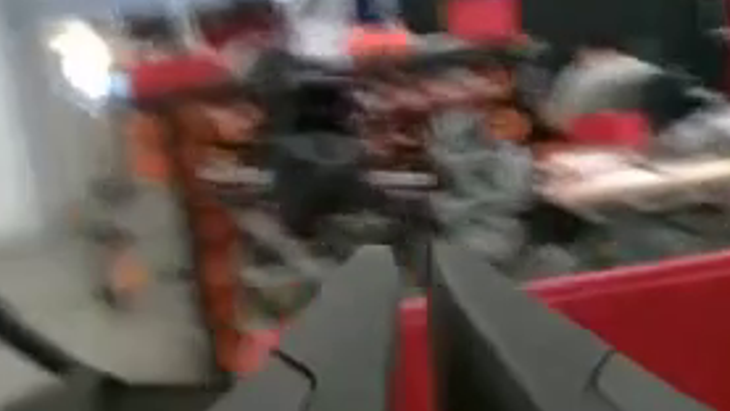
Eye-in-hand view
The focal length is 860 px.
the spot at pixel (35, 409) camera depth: 28.5in
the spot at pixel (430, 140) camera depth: 96.9in
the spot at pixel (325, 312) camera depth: 3.3in
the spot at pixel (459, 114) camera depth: 96.7in
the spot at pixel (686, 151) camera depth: 108.6in
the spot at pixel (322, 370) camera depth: 2.8in
